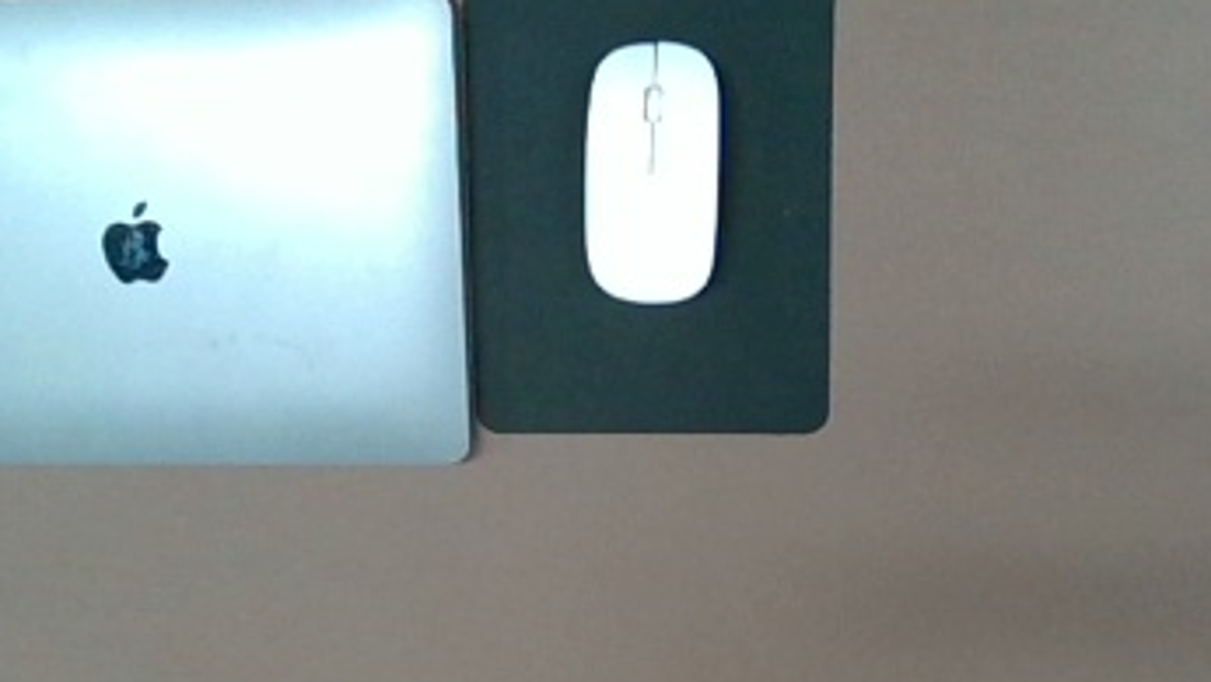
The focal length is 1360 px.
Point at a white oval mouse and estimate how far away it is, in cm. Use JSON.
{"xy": [659, 173], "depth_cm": 60.4}
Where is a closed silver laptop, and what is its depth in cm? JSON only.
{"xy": [117, 229], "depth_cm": 61.7}
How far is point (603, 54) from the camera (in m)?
0.604
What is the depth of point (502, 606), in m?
0.653
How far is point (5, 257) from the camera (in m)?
0.622
